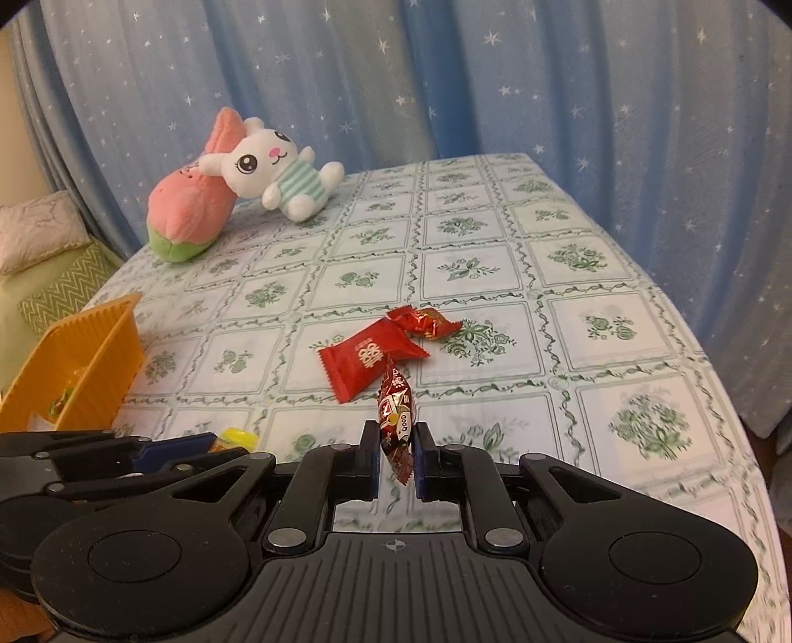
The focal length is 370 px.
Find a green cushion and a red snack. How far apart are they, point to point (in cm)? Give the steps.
Green cushion: at (83, 284), depth ≈ 94.5 cm
Red snack: at (353, 362), depth ≈ 24.3 cm
Difference across the image ≈ 108.7 cm
Depth difference = 94.5 - 24.3 = 70.2 cm
Total distance = √(difference across the image² + depth difference²) = √(108.7² + 70.2²) = 129.4 cm
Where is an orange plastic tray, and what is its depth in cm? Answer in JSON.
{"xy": [97, 400], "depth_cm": 24.9}
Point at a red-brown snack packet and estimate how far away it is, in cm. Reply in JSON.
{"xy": [394, 400], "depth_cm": 14.2}
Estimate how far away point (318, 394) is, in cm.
25.0
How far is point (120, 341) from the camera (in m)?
0.285
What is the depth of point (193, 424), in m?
0.253
